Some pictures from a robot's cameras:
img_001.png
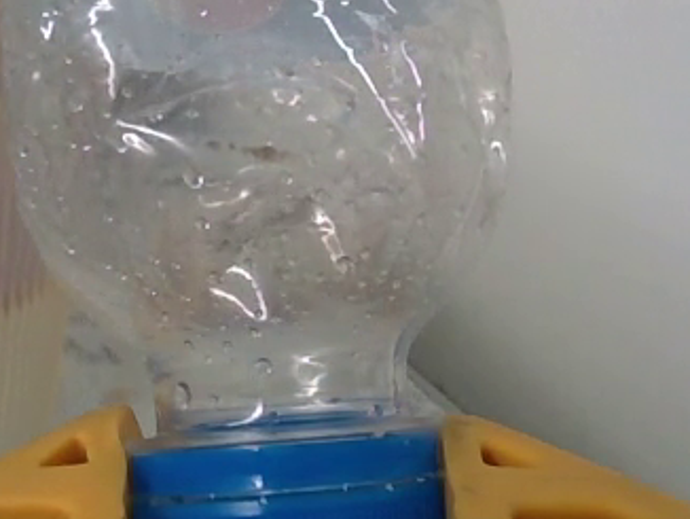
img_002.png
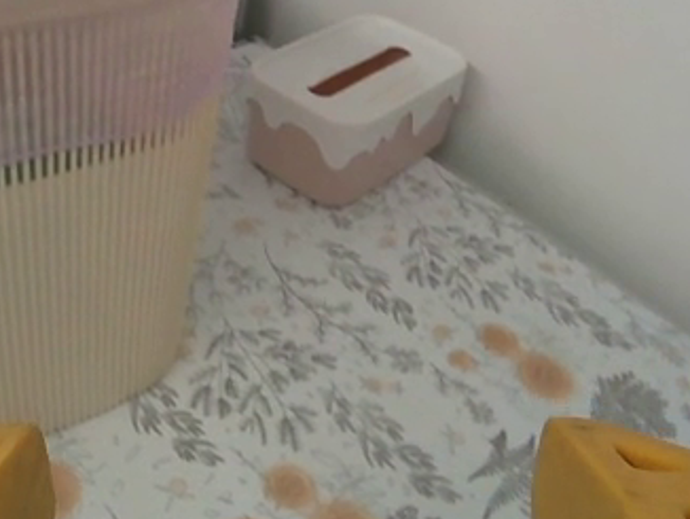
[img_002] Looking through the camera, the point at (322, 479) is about 51.1 centimeters away.
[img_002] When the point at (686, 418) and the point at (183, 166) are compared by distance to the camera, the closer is the point at (183, 166).
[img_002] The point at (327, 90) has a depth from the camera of 69.5 centimeters.
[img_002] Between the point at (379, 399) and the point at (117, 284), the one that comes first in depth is the point at (117, 284).
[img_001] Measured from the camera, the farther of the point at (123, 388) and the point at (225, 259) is the point at (123, 388).
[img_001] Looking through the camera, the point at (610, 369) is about 59.3 centimeters away.
